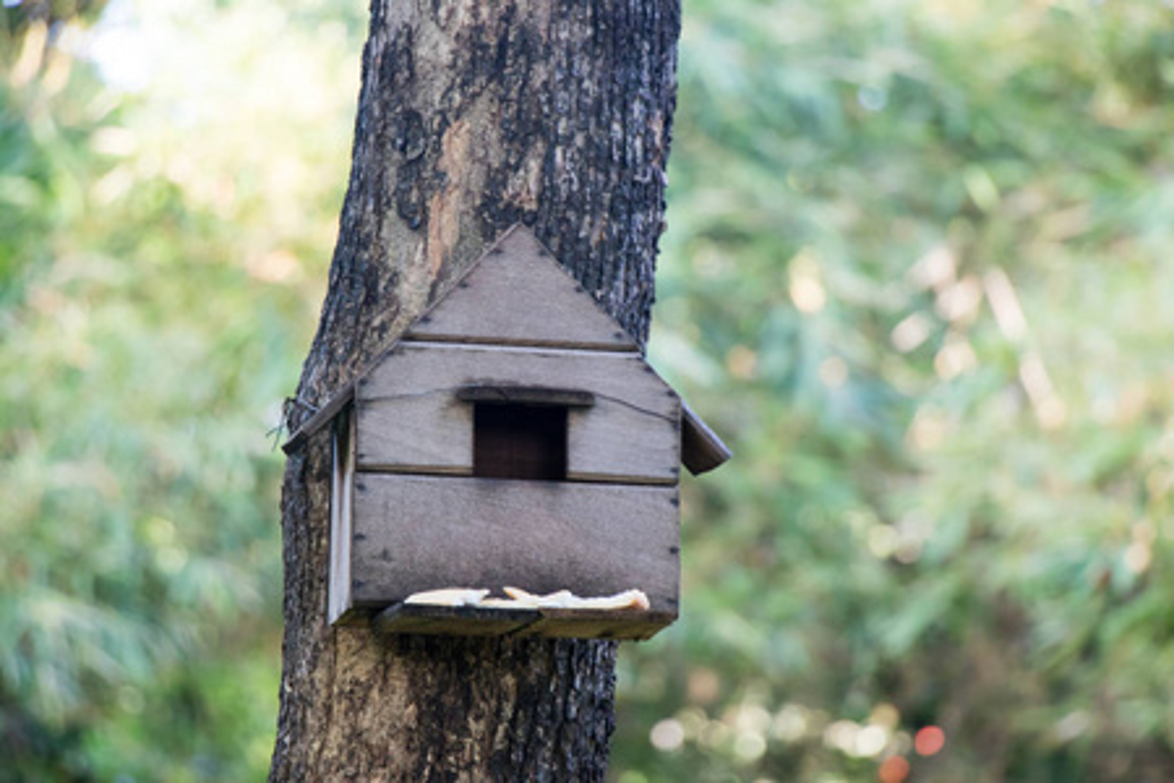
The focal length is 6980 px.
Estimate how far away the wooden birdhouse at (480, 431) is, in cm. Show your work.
Edges: (328, 622), (631, 338)
True size ≈ 28.3 cm
Size in the image = √((631 − 328)² + (622 − 338)²) = 415 px
Distance = focal length × true size ÷ size in the image = 6980 × 28.3 ÷ 415 = 476.0 cm
